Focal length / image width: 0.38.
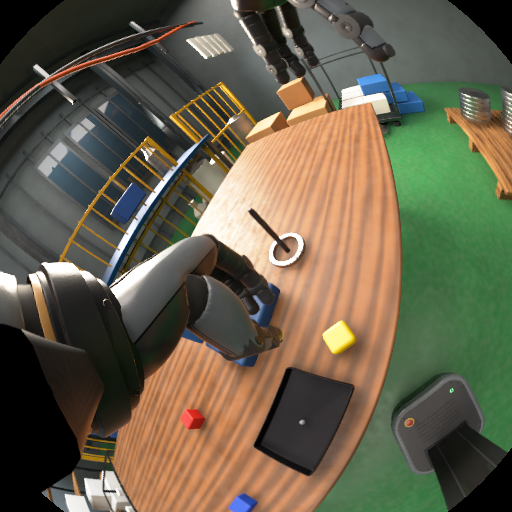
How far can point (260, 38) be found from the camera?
91mm

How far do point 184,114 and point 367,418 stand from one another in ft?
19.04

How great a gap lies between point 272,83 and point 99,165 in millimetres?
4135

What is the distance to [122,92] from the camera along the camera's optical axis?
1.96 m

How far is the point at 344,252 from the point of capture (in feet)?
1.47

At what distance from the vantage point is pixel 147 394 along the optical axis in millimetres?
599

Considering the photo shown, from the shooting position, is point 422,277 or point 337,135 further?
point 422,277

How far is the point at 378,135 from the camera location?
22.32 inches

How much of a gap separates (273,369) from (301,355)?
7.8 centimetres

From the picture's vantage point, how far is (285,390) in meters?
0.35

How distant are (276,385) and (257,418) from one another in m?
0.10

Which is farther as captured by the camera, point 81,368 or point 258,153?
point 258,153

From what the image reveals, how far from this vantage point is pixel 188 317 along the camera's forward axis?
0.263 feet

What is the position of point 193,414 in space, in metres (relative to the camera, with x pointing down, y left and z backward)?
(0.451, 0.178, -0.398)

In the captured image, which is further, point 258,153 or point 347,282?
point 258,153

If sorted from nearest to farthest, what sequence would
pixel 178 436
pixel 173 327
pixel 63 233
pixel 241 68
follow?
pixel 173 327 → pixel 178 436 → pixel 63 233 → pixel 241 68

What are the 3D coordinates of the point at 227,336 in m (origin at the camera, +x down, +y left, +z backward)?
(0.040, 0.014, -0.090)

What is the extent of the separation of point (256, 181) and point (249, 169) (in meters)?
0.20

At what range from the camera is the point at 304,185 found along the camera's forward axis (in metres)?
0.68

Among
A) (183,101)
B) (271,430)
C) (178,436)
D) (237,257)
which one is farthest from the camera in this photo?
(183,101)

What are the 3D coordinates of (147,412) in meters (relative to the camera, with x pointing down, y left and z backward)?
(0.674, 0.467, -0.540)

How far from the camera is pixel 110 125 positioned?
2.51 meters

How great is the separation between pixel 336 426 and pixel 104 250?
3.96 m
